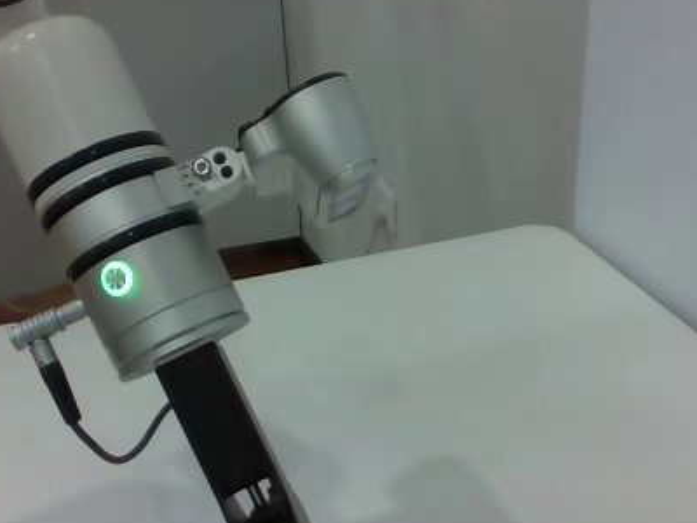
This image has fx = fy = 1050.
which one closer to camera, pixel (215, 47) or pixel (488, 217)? pixel (488, 217)
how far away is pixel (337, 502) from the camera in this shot 0.570 m
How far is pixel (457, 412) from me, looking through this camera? 0.643 m
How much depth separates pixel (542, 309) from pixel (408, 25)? 0.562 m
